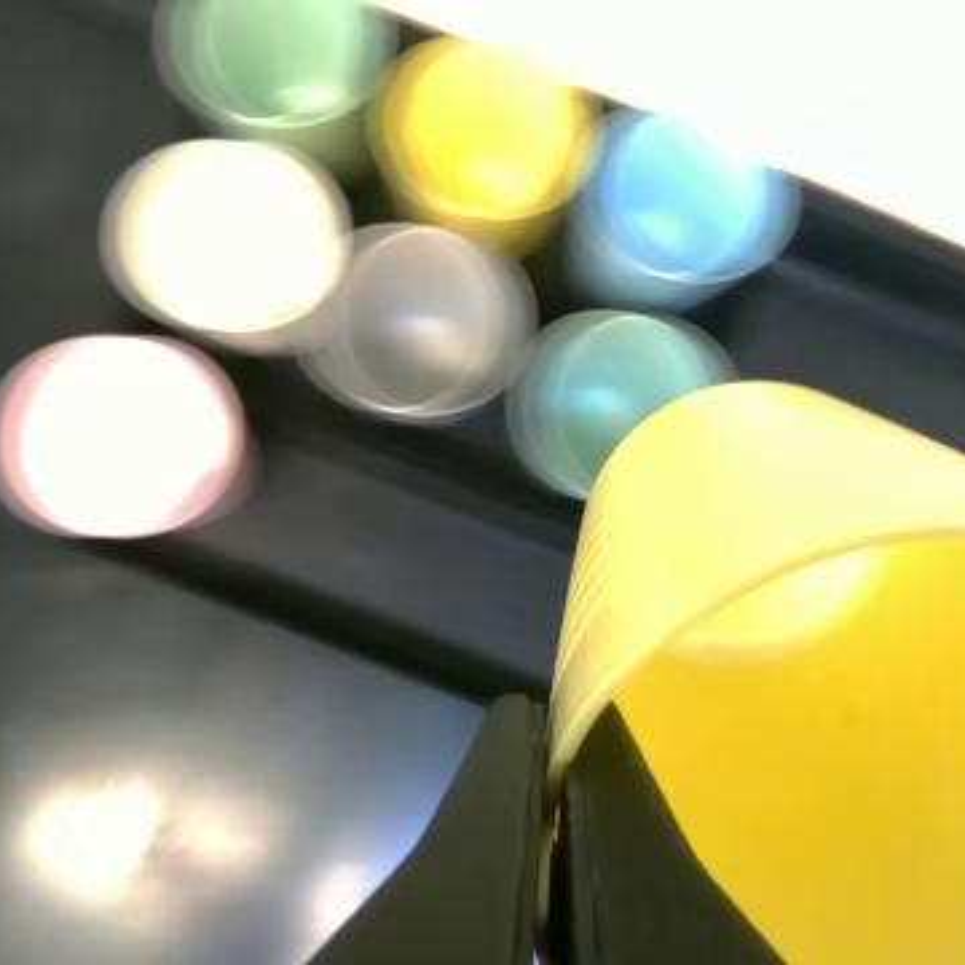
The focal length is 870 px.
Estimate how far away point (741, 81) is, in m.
0.403
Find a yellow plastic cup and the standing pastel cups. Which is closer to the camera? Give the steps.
Yellow plastic cup: pixel (928, 700), depth ≈ 14.5 cm
Standing pastel cups: pixel (427, 317), depth ≈ 34.1 cm
Depths: 14.5 < 34.1
Closer to the camera: yellow plastic cup
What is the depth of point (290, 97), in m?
0.357
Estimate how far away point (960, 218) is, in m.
0.417
